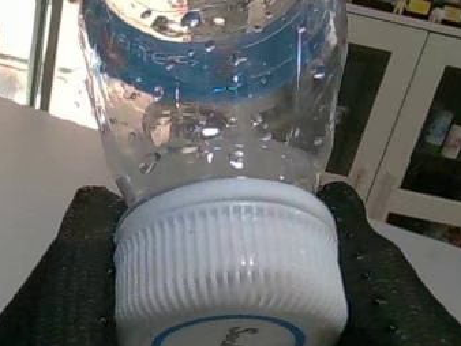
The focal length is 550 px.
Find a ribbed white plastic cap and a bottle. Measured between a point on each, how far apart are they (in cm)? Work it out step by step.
Ribbed white plastic cap: at (231, 290), depth ~ 6.2 cm
Bottle: at (216, 34), depth ~ 9.3 cm
Difference across the image ~ 3.6 cm
Depth difference = 9.3 - 6.2 = 3.1 cm
Distance = sqrt(difference across the image**2 + depth difference**2) = sqrt(3.6**2 + 3.1**2) = 4.8 cm
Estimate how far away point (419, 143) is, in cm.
116.1
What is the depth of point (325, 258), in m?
0.068
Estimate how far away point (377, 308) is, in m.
0.065
